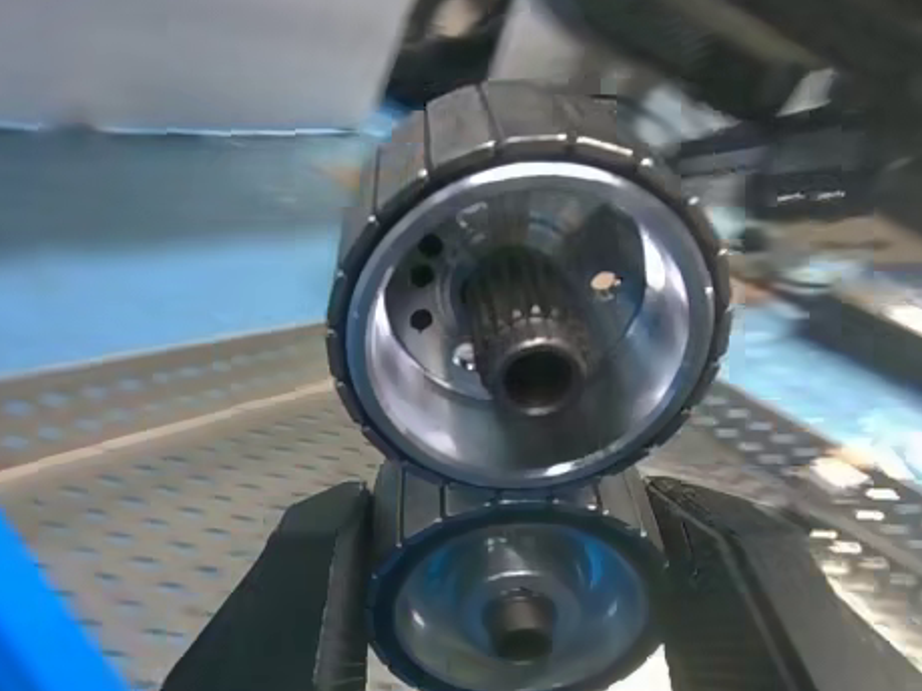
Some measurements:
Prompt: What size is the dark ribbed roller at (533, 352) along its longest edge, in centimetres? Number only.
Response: 1.8

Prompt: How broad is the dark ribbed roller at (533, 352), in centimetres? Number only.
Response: 1.1

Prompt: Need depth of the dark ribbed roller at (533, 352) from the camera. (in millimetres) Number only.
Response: 78

